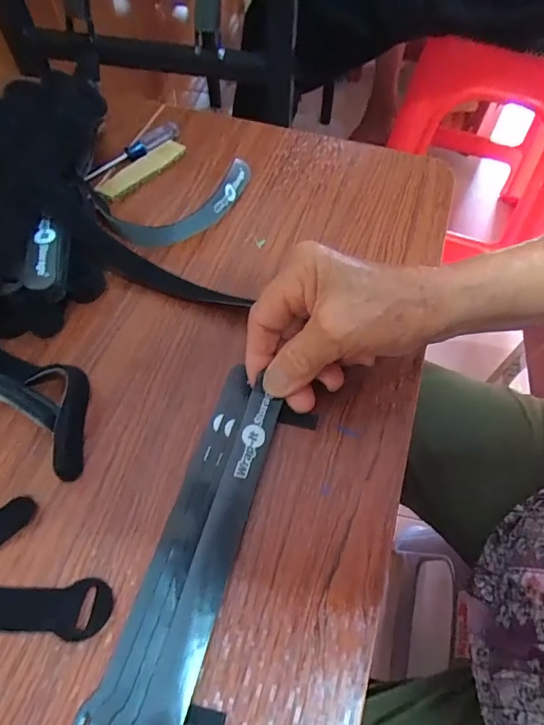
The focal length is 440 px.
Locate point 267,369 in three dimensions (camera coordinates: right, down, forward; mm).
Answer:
(-3, 4, 256)

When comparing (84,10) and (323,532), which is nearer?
(323,532)

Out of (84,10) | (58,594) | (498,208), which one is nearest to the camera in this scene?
(58,594)

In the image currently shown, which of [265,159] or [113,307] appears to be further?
[265,159]

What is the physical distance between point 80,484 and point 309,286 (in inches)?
6.56

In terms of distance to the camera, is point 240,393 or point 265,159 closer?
point 240,393

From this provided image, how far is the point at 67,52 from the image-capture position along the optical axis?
0.585m

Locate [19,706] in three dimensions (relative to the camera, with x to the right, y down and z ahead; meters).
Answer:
(-0.113, 0.154, 0.199)

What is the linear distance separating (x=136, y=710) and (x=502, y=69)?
0.860 metres

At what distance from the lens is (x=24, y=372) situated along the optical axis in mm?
277

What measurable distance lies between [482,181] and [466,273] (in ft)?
3.588

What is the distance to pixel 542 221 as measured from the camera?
824 mm

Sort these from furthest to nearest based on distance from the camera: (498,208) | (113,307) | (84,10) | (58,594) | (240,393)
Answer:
(498,208), (84,10), (113,307), (240,393), (58,594)

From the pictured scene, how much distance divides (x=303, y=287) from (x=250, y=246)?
0.129m

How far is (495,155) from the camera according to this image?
110.4cm

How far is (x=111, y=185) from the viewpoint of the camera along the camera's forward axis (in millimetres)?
376

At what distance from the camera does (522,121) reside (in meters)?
1.039

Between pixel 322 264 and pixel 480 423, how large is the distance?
9.48 inches

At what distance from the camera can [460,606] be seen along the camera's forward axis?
18.27 inches

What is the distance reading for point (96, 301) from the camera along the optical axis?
318 millimetres

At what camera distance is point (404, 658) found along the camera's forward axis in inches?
22.71

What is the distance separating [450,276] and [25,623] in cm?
26.9

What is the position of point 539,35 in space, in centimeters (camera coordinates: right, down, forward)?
(37.1, -45.4, 61.7)
